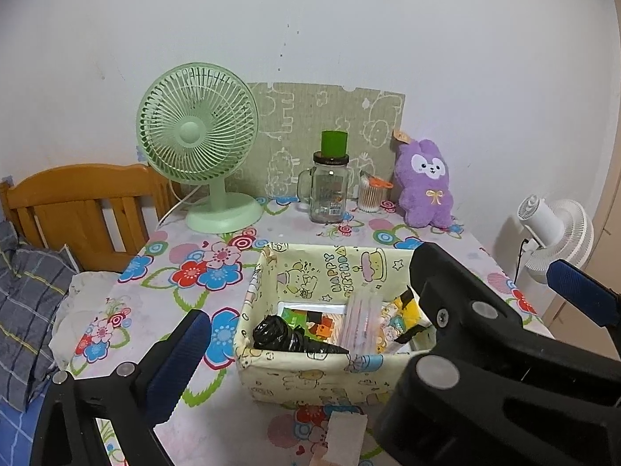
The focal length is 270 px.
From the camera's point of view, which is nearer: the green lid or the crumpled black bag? the crumpled black bag
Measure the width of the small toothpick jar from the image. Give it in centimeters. about 6.6 cm
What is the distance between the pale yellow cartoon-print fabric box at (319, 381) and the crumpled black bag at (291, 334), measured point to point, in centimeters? about 5.0 cm
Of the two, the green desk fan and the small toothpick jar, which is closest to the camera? the green desk fan
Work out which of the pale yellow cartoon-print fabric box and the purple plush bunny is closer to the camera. the pale yellow cartoon-print fabric box
